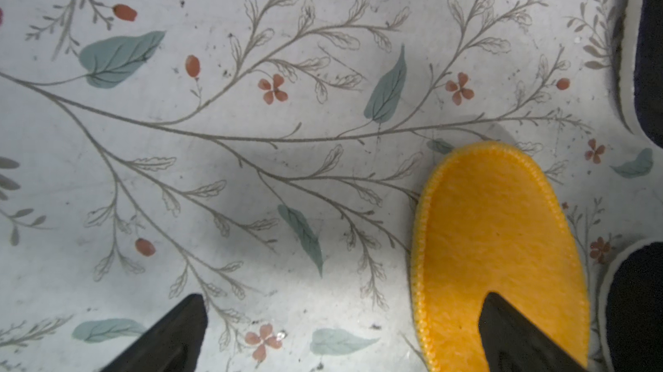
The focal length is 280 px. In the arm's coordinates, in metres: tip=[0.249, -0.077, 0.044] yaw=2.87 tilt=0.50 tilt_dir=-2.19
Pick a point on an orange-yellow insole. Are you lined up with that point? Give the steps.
Orange-yellow insole: at (492, 237)
Where the gripper would land: (328, 267)
Offset right in the picture ≈ 0.078 m
Offset up in the picture ≈ 0.010 m
Picture right, in the arm's axes = (cos(yaw), sin(yaw)) = (cos(2.87), sin(2.87)) = (-0.963, 0.268)
Picture up, in the arm's axes = (-sin(yaw), cos(yaw)) = (-0.268, -0.963)
Move = offset right × picture right + offset up × picture up = 0.078 × (-0.963, 0.268) + 0.010 × (-0.268, -0.963) = (-0.078, 0.011) m
Goal = tip + move = (0.249, -0.077) + (-0.078, 0.011) = (0.171, -0.066) m
Distance to move = √((-0.078)² + 0.011²) = 0.079 m
Lined up (within 0.02 m)? 0.079 ≥ 0.02, so no
